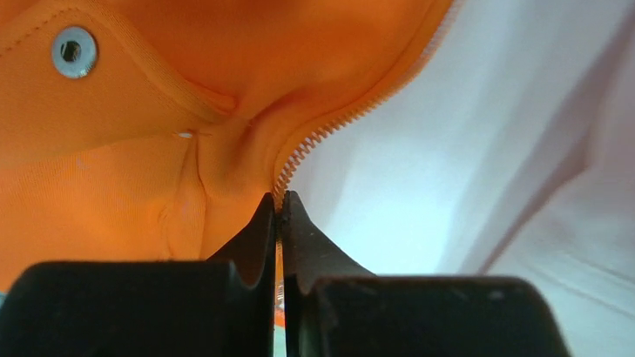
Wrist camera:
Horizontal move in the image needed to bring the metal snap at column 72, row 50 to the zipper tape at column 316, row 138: right.
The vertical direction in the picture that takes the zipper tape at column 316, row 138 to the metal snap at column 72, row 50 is up.
